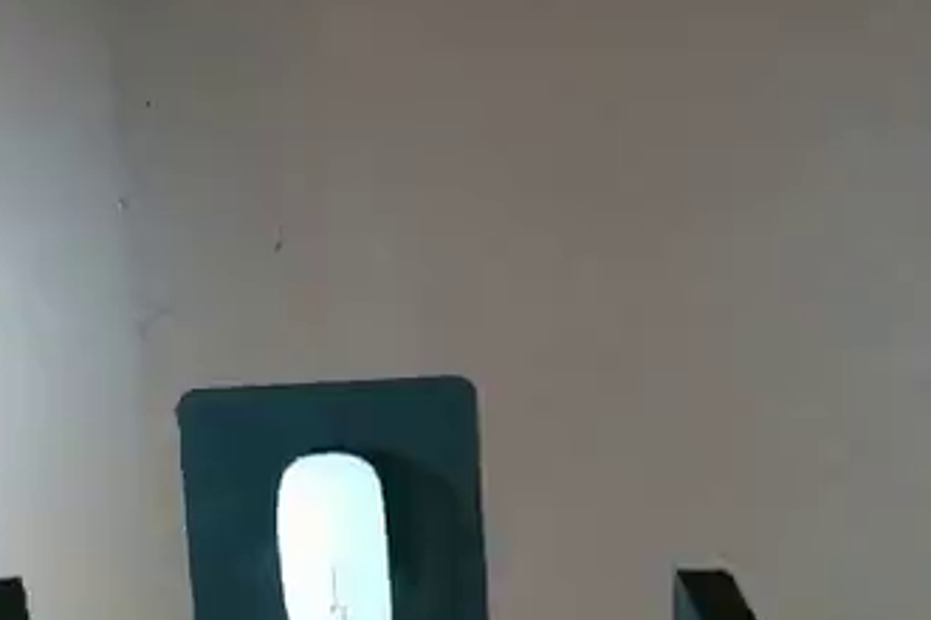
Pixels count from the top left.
- which way to nudge the arm for the mouse, left or right
Reply in plain English.
- I'd say left.
- From the camera, how far is the mouse? Report lengths in mm. Reply in plain English.
- 580 millimetres or so.
